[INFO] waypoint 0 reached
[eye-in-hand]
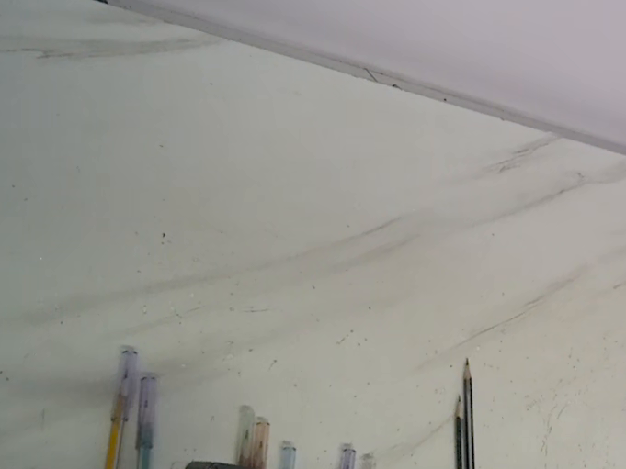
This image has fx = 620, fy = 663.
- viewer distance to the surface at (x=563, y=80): 0.69 meters
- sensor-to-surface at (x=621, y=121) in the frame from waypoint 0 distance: 0.72 meters
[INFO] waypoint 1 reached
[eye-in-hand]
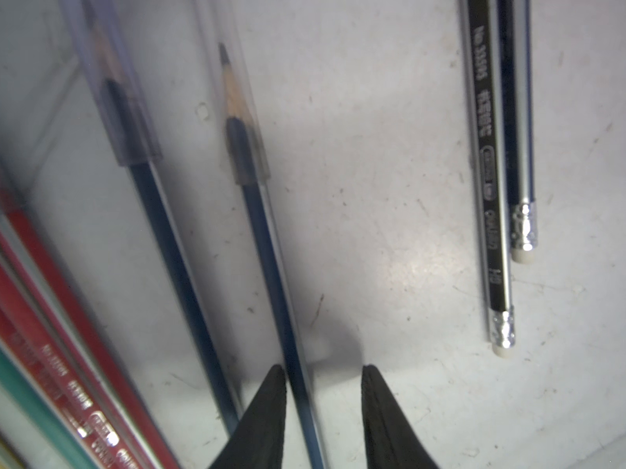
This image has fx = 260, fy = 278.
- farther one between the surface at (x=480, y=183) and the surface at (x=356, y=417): the surface at (x=356, y=417)
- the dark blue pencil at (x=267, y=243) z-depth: 0.08 meters
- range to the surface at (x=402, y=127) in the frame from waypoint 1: 0.08 meters
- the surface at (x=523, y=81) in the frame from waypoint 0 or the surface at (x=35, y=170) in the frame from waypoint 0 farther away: the surface at (x=523, y=81) in the frame from waypoint 0
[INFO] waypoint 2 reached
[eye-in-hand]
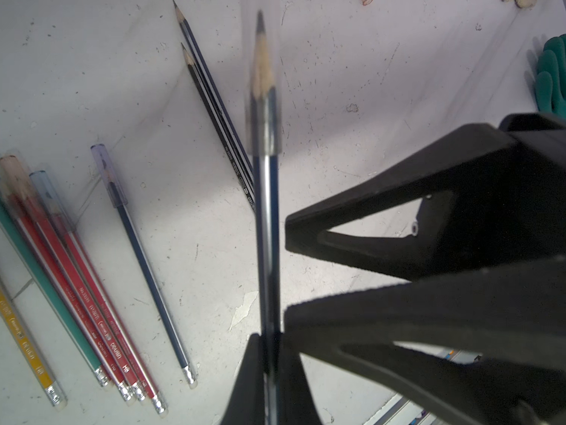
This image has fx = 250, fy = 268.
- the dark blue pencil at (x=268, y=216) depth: 0.07 meters
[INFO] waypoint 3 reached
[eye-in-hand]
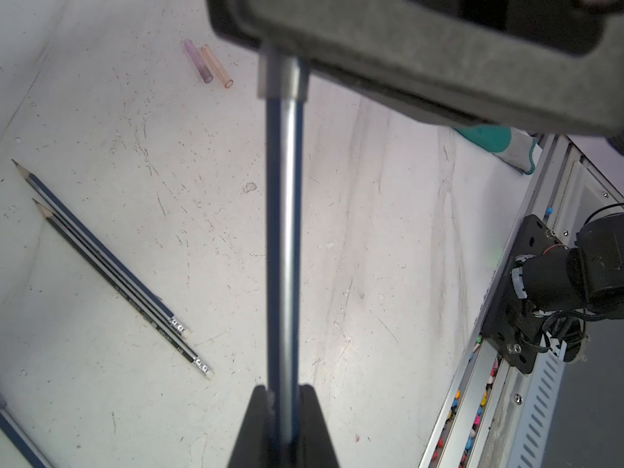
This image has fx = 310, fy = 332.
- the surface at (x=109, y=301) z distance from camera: 0.23 meters
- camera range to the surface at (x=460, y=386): 0.35 meters
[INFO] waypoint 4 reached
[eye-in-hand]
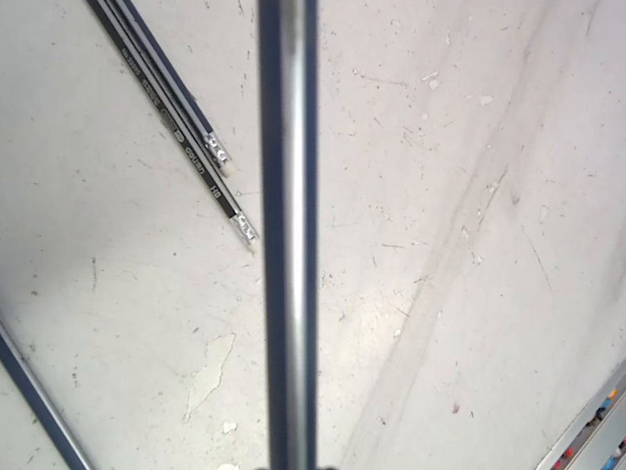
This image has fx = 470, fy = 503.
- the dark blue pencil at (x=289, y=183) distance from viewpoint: 0.07 meters
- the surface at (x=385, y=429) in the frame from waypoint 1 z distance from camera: 0.07 meters
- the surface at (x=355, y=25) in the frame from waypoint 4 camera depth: 0.24 meters
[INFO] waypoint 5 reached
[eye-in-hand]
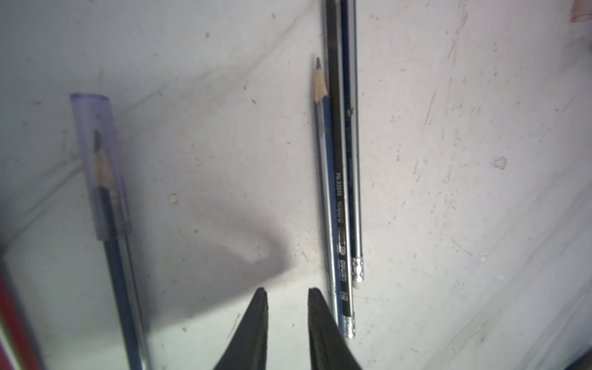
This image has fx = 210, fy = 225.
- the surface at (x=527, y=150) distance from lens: 0.16 meters
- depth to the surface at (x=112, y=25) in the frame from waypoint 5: 0.07 meters
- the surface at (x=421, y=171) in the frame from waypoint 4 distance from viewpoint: 0.26 meters
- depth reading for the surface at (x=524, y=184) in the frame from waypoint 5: 0.17 meters
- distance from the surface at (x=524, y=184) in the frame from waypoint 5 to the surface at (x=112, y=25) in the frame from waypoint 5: 0.27 meters
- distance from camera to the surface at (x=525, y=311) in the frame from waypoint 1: 0.10 meters
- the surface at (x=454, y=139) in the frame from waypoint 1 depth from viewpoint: 0.08 meters
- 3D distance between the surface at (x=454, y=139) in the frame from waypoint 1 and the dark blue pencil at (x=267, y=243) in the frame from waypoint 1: 0.06 meters
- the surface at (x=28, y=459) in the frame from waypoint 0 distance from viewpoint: 0.45 meters
